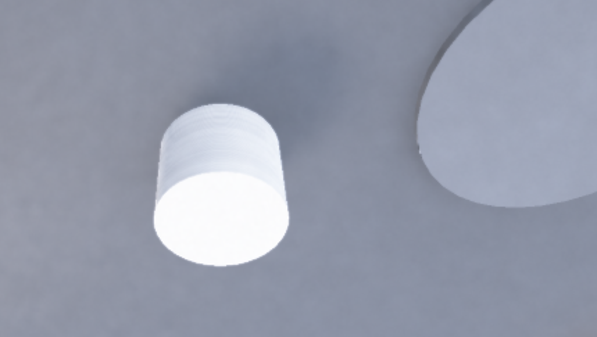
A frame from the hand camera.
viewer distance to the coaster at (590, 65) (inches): 7.5
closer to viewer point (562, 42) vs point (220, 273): point (562, 42)
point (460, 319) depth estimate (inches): 11.4
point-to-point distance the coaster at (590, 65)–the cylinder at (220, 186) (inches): 4.7
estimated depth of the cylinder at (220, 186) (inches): 6.5
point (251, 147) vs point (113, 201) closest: point (251, 147)
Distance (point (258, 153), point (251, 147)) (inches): 0.1
